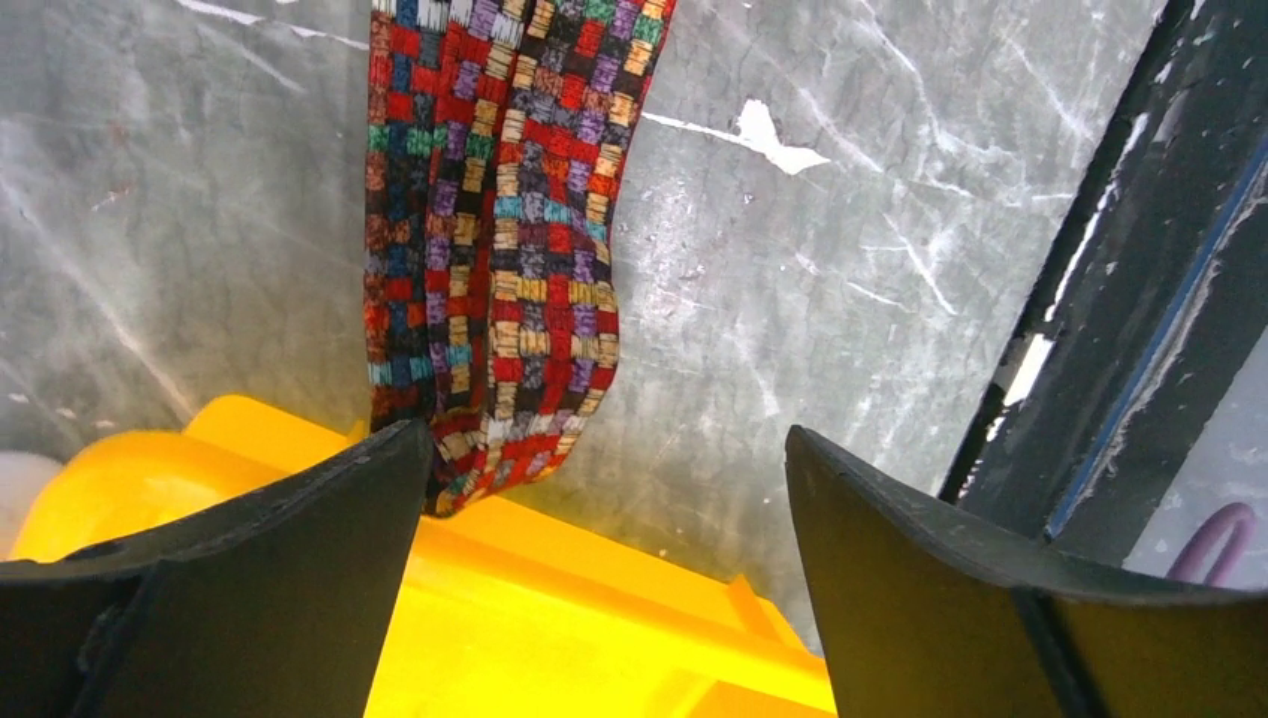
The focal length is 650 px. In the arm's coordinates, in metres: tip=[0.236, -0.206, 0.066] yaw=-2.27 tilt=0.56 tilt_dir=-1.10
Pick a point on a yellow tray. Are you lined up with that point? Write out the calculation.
Yellow tray: pixel (598, 600)
Spot straight below the gripper: (587, 394)
Gap right in the image ≈ -0.002 m
Gap up in the image ≈ -0.051 m
Image right, in the arm's axes = (cos(yaw), sin(yaw)) = (cos(-2.27), sin(-2.27)) = (-0.644, -0.765)
Image up, in the arm's axes = (-sin(yaw), cos(yaw)) = (0.765, -0.644)
Move = gap right × image right + gap up × image up = -0.002 × (-0.644, -0.765) + (-0.051) × (0.765, -0.644) = (-0.038, 0.034) m
New position = tip + move = (0.236, -0.206) + (-0.038, 0.034) = (0.198, -0.172) m
Distance to move = √((-0.038)² + 0.034²) = 0.051 m
Lined up (within 0.02 m)? 0.051 ≥ 0.02, so no
